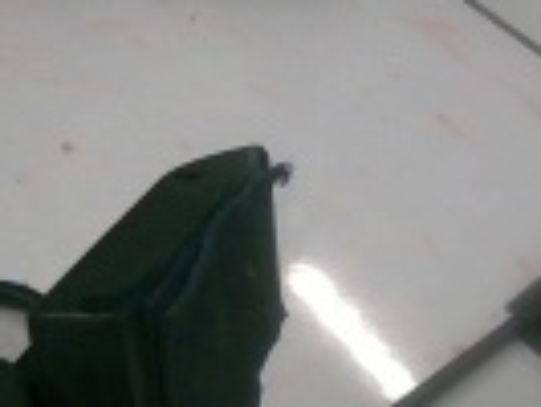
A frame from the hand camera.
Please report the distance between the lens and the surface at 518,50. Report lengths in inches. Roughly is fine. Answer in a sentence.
In this image, the depth of the surface at 518,50 is roughly 10 inches.

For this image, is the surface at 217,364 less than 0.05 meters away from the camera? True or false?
False

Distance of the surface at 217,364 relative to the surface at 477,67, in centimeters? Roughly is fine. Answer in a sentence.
Going straight from the surface at 477,67 to the surface at 217,364 covers 20 centimeters.

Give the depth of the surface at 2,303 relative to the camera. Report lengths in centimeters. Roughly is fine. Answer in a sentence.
The camera is separated from the surface at 2,303 by 21 centimeters.

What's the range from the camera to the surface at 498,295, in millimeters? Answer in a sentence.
The surface at 498,295 lies at roughly 203 millimeters from the camera.

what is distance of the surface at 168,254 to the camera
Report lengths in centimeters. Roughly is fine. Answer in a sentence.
The surface at 168,254 lies at roughly 8 centimeters from the camera.

